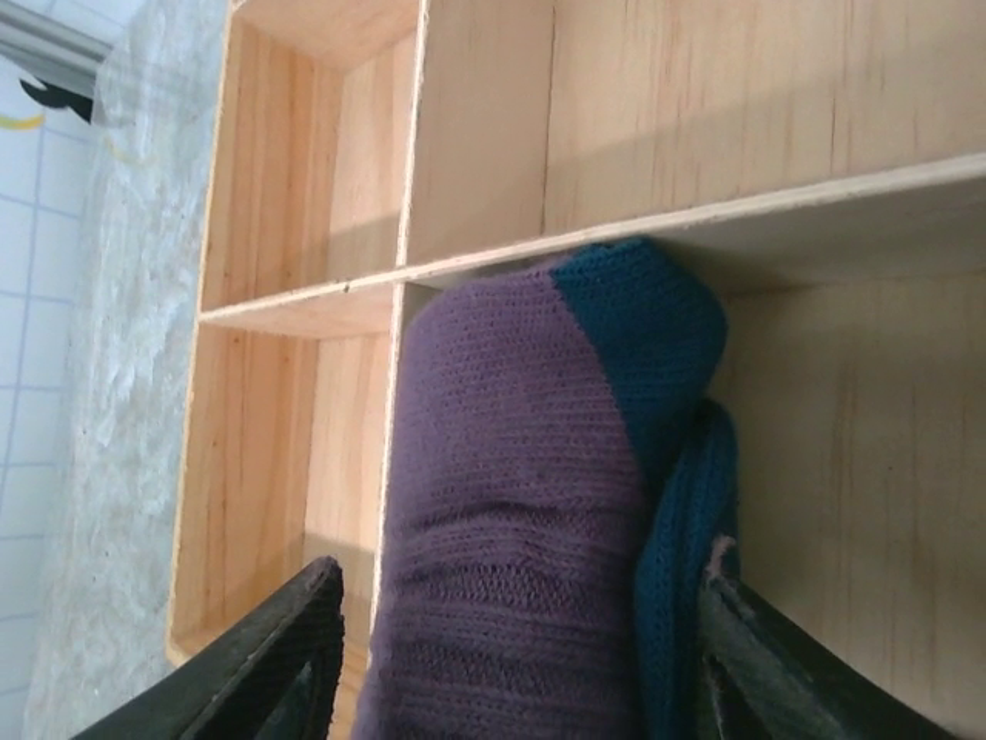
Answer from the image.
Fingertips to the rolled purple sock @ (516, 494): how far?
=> about 1.7 cm
